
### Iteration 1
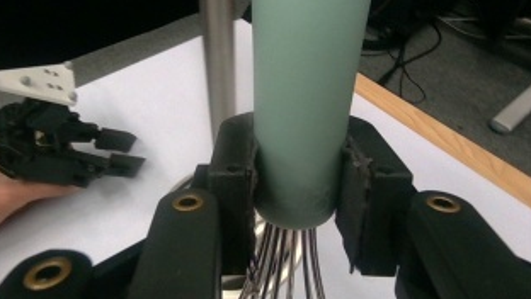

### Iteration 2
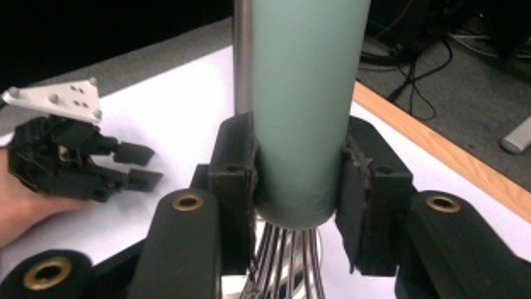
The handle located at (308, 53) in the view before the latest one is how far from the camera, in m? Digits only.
0.071

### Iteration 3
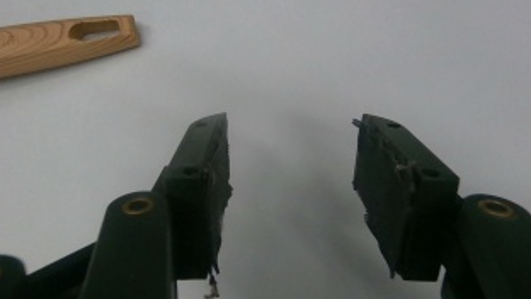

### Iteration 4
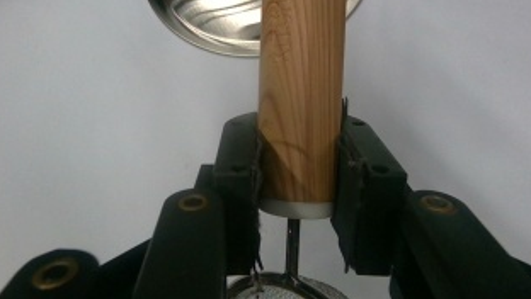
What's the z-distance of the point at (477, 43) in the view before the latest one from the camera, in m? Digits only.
0.184
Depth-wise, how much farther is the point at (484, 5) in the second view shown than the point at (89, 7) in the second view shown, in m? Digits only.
0.551
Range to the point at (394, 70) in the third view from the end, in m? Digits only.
1.666
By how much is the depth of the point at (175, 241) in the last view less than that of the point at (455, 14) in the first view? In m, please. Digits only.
1.825
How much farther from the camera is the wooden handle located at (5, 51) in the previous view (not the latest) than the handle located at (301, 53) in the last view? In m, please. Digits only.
0.068
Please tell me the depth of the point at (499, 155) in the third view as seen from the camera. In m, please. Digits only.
0.161
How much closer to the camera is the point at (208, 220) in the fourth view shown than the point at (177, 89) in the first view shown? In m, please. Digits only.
0.432
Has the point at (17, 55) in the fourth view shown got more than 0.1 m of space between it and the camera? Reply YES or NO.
YES
